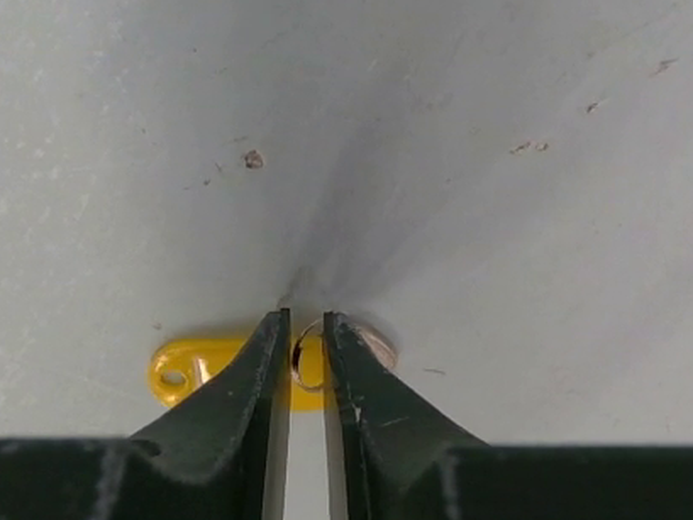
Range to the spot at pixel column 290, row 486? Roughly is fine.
18 cm.

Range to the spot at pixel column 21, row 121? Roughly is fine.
12 cm.

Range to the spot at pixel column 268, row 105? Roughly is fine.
13 cm.

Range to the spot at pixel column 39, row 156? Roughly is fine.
13 cm.

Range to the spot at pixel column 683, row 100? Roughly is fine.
14 cm.

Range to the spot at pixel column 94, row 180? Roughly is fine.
13 cm.

